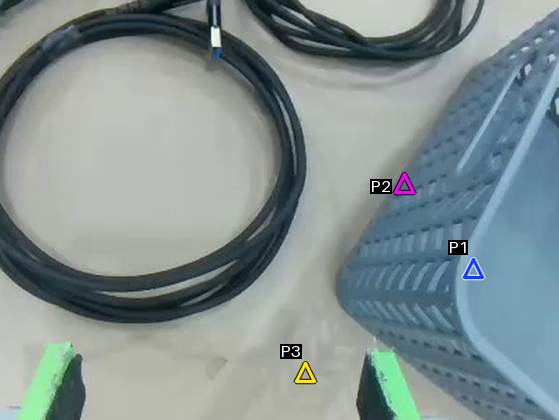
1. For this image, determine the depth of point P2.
27.3 cm.
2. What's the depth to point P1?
29.0 cm.
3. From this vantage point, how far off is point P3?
25.7 cm.
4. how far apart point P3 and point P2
11.6 cm.
